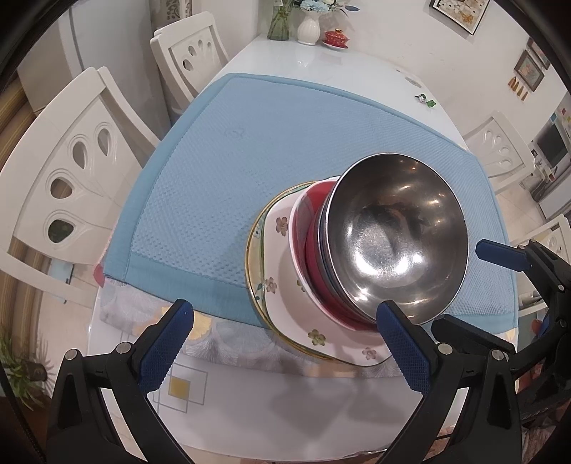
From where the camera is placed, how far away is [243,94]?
0.365 m

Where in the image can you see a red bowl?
(311, 227)

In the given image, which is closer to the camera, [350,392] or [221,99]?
[350,392]

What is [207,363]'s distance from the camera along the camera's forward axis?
192 mm

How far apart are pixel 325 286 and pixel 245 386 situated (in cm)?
15.1

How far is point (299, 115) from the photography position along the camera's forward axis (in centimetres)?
35.7

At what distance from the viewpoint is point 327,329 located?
0.564 ft

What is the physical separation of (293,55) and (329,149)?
47.0 cm

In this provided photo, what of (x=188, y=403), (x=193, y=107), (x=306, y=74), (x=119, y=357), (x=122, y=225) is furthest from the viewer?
(x=306, y=74)

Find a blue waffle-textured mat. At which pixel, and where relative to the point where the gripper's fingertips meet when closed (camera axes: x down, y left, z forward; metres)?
(221,150), offset (-0.166, 0.092, 0.169)

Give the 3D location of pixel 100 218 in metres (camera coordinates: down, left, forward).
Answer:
(-0.034, 0.310, 0.276)

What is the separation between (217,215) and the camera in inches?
10.10

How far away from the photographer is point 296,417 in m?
0.178

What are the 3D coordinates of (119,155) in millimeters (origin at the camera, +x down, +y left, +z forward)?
(-160, 313, 312)

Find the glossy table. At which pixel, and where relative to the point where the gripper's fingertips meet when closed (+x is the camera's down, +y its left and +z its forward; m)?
(321, 60), offset (-0.600, -0.122, 0.391)

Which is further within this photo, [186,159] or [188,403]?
[186,159]

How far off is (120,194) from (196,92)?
33.3 centimetres

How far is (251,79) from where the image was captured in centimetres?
39.5

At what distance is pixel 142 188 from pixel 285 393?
1.028ft

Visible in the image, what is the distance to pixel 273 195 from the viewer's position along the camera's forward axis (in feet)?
0.913
